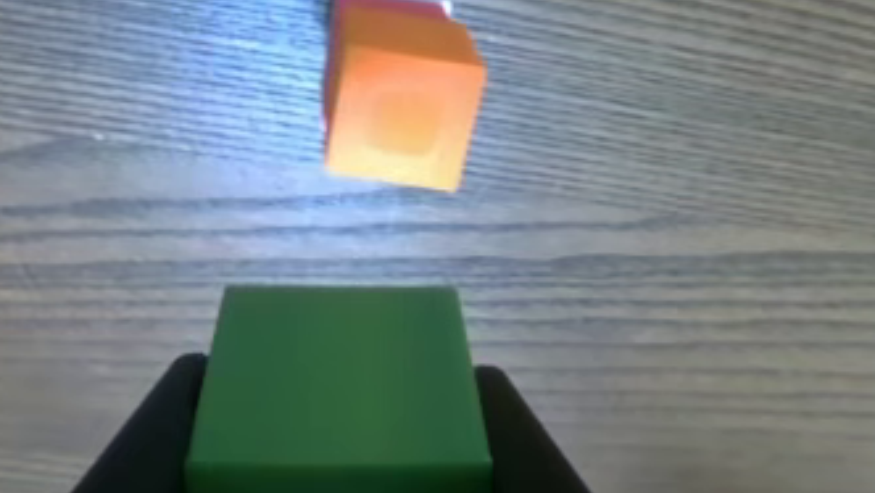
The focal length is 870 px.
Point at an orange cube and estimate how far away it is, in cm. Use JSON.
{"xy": [407, 72], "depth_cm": 15.5}
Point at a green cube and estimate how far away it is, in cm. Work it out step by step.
Position in the image: (336, 452)
Edges: (191, 448), (486, 448)
Size in pixels = 486 - 191 = 295 px
Actual size ≈ 2.5 cm
Depth = focal length * actual size / size in pixels = 870 * 2.5 / 295 = 7.4 cm
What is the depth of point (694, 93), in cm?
24.1
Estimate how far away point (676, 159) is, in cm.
25.0
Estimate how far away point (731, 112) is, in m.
0.244
